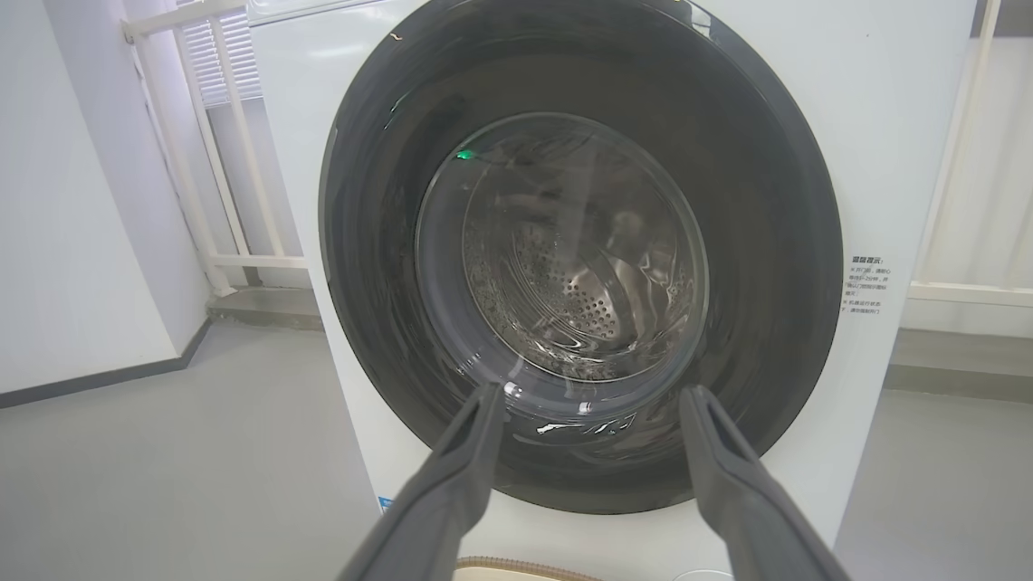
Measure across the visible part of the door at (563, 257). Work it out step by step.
Real size ~ 43.7 cm
Edges: (322, 257), (841, 257)
Apparent size = 841 - 322 = 519 px
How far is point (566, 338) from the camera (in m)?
0.458
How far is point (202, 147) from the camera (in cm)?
135.4
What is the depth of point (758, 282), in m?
0.319
